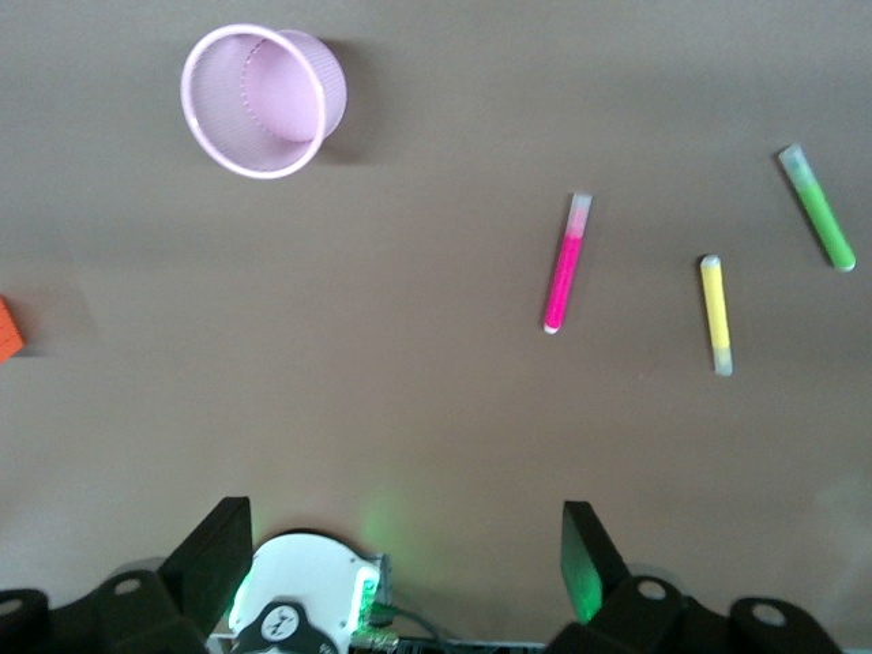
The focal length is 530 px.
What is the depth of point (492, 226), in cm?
46.4
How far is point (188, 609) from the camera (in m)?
0.12
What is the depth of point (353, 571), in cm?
66.4
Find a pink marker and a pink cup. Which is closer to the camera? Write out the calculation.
Pink marker: pixel (564, 271), depth ≈ 47.3 cm
Pink cup: pixel (265, 94), depth ≈ 40.9 cm
Depths: 40.9 < 47.3
Closer to the camera: pink cup
